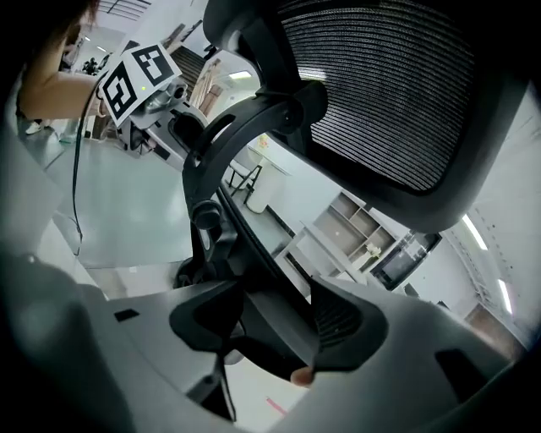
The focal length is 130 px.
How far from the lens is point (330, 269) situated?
1.522 metres

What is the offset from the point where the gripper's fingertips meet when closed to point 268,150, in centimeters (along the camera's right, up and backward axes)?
(-7.1, 114.0, -192.4)

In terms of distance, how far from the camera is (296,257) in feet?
5.552

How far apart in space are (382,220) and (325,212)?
0.728m

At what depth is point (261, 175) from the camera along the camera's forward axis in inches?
69.36

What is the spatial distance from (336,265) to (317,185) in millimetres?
1060

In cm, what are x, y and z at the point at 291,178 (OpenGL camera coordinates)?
(28.5, 57.0, -195.5)

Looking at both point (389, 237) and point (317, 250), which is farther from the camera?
point (317, 250)

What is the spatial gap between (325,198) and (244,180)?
3.497 ft

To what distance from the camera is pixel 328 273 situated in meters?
1.519

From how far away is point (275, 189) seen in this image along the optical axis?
1.872 meters

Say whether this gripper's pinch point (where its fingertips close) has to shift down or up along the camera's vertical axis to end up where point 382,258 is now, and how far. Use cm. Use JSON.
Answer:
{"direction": "down", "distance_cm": 45.5}

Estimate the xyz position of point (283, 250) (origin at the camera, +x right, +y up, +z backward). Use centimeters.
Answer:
(13.7, -46.1, -162.4)

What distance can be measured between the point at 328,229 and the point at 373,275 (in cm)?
352.6

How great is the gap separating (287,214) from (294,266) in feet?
2.690

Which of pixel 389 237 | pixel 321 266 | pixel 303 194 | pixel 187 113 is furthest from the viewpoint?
pixel 303 194

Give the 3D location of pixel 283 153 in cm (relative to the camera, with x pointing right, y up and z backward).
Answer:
(17.6, 102.6, -200.3)

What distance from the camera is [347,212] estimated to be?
1.473 metres

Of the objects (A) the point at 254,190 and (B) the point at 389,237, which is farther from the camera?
(A) the point at 254,190

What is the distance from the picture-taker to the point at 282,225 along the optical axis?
2084 millimetres

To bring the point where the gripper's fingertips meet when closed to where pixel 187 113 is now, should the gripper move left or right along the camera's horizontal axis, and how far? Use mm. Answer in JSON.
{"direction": "left", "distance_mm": 123}

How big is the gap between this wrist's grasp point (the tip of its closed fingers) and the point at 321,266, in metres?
1.725

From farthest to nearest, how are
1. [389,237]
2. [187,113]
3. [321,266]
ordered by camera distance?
[321,266] → [389,237] → [187,113]

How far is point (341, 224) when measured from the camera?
5.065 feet

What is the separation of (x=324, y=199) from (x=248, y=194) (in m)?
1.079

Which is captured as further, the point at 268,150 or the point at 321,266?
the point at 268,150

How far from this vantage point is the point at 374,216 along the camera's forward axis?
125.6 cm
